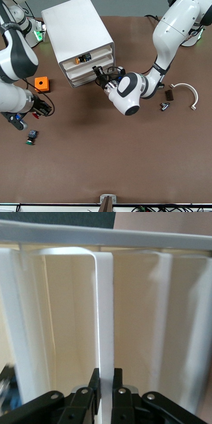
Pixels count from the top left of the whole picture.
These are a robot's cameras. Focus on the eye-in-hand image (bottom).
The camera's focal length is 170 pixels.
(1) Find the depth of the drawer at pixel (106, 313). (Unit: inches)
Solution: approx. 4.9 inches
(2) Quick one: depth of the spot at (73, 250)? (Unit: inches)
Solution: approx. 5.1 inches
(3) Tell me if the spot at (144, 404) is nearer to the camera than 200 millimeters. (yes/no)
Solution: yes
